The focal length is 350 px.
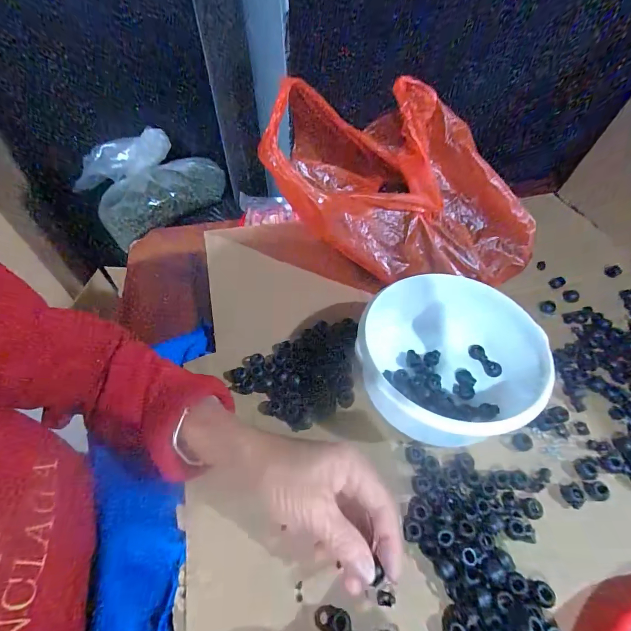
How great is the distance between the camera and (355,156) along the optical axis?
45.2 centimetres

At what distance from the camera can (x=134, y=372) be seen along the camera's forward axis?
0.981ft

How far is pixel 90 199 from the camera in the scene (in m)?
0.908

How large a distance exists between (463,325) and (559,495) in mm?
170

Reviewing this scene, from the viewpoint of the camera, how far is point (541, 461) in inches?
12.47

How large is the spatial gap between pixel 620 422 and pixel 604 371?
0.181ft

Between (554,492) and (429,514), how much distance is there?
0.371ft

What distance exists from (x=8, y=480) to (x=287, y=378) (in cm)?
21.4

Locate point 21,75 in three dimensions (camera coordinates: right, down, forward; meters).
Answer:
(-0.572, -0.468, 0.687)

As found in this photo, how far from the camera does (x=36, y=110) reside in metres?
0.744

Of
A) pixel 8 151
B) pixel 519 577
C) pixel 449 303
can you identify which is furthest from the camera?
pixel 8 151

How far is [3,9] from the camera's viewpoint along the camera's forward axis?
1.934ft

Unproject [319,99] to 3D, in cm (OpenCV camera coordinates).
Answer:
(0.5, -24.3, 39.8)

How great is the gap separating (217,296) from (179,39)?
41.6 centimetres

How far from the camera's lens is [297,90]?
37.9 centimetres

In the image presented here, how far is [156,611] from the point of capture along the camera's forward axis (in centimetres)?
24.8

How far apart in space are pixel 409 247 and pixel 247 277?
24.9 centimetres

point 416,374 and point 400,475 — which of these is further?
point 416,374

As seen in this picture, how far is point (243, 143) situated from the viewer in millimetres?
835

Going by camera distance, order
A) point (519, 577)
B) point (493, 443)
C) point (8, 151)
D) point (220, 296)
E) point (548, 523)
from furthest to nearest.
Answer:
point (8, 151) > point (220, 296) > point (493, 443) > point (548, 523) > point (519, 577)

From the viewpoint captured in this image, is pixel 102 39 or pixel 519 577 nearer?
pixel 519 577

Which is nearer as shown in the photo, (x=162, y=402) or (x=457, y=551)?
(x=457, y=551)

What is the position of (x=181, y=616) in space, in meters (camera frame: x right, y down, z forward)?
(-0.095, 0.213, 0.249)
